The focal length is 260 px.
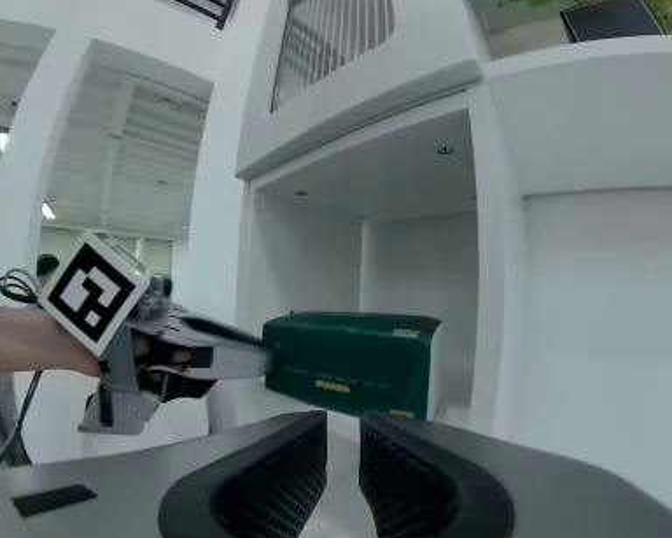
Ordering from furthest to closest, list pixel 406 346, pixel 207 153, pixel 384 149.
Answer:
pixel 207 153
pixel 384 149
pixel 406 346

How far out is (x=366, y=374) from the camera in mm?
188

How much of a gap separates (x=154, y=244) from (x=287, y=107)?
6676mm

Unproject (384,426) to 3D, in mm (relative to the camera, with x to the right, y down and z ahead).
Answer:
(18, 60, 90)

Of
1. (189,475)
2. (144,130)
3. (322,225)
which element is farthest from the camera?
(144,130)

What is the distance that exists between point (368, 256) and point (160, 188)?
3.77 m

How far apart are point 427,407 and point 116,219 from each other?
5.72 metres

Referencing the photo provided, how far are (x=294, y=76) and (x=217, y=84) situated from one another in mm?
1505

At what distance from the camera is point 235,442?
6.7cm

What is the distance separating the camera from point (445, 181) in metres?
0.27

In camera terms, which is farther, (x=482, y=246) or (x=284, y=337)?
(x=284, y=337)

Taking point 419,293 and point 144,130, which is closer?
point 419,293

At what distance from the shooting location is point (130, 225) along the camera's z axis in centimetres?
432.3

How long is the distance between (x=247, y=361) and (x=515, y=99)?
0.29 m

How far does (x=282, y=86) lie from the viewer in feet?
0.94

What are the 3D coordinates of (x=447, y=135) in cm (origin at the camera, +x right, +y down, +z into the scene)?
(8.7, -10.6, 18.7)

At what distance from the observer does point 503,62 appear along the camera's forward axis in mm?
130

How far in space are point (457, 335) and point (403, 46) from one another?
1.183ft

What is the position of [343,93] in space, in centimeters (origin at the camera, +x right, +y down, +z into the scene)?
(0.6, -15.2, 20.6)

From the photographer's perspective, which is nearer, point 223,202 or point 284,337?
point 284,337

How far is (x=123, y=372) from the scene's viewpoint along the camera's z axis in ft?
0.54

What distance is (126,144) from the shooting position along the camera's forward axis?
2.10 m

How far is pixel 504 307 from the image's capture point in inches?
5.13
